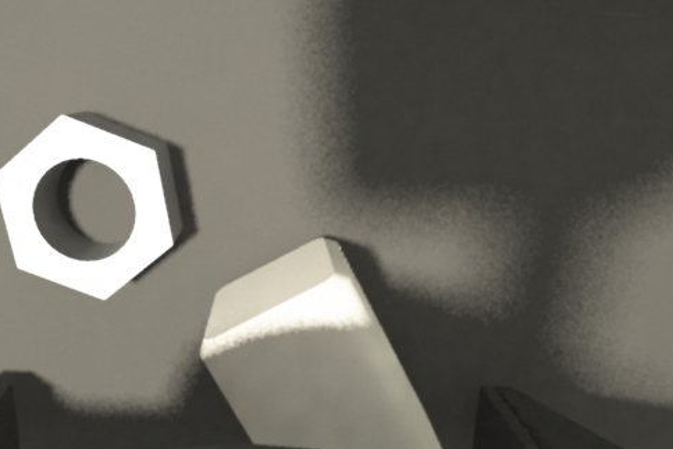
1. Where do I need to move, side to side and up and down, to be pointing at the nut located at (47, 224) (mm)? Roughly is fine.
left 33 millimetres; up 37 millimetres
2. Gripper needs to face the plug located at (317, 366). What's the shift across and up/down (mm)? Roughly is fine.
right 10 millimetres; up 22 millimetres
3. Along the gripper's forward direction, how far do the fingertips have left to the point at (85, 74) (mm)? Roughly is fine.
7 millimetres
